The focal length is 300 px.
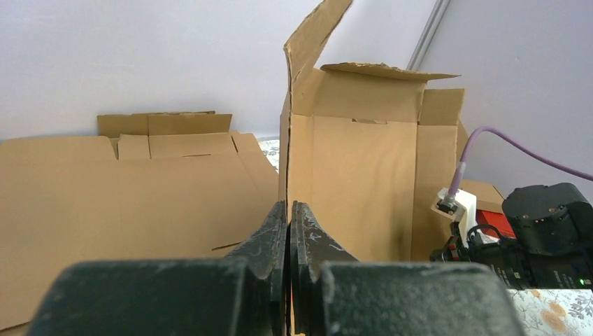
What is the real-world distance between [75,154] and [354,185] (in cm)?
50.4

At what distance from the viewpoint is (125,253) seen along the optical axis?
1.384 ft

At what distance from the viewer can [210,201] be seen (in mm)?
541

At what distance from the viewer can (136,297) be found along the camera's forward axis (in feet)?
0.101

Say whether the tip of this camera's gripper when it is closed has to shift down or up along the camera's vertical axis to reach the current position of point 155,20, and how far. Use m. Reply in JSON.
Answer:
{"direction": "up", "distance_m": 0.281}

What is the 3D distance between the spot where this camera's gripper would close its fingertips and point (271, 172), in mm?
510

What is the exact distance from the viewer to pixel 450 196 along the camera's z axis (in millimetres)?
383

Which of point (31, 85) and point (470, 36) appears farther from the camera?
point (470, 36)

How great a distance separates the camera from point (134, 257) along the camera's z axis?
1.378 feet

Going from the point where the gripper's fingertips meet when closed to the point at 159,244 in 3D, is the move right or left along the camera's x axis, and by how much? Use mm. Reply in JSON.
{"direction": "left", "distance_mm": 205}

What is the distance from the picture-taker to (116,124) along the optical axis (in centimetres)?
58.9

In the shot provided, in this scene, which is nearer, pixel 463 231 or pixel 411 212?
pixel 463 231

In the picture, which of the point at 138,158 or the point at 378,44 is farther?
the point at 378,44

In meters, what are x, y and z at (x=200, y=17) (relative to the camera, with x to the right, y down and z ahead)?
(-0.181, -0.285, 0.552)

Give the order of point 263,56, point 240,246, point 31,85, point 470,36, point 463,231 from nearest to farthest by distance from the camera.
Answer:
point 240,246 → point 463,231 → point 31,85 → point 263,56 → point 470,36

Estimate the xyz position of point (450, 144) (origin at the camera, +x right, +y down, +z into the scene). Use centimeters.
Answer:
(20.7, -3.6, 40.5)

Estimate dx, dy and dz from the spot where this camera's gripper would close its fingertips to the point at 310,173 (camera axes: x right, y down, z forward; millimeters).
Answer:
(17, -16, 211)

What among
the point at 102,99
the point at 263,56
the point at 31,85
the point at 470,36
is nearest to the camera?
the point at 31,85

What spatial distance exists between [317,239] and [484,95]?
2.907ft

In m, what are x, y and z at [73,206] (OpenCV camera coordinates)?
(-0.348, 0.054, 0.461)

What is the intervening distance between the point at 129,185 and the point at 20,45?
0.258m

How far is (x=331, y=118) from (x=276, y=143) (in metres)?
0.423

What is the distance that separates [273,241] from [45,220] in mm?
495

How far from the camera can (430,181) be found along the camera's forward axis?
419 millimetres

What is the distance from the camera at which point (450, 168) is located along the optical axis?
16.06 inches

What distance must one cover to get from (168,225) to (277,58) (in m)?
0.434

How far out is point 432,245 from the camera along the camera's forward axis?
422 mm
